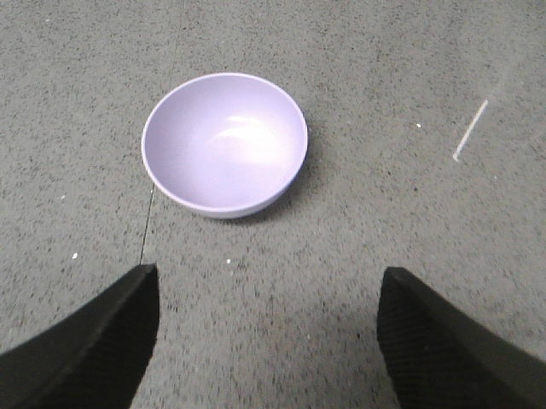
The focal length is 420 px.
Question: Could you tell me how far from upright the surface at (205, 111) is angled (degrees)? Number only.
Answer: 34

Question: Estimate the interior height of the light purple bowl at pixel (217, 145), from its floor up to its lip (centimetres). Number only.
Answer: 4.8

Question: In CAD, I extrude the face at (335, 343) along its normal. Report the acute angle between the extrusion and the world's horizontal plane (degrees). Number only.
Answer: 90

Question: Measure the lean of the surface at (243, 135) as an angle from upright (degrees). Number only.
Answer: 65

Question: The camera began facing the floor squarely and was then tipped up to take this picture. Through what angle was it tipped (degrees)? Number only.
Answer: 27

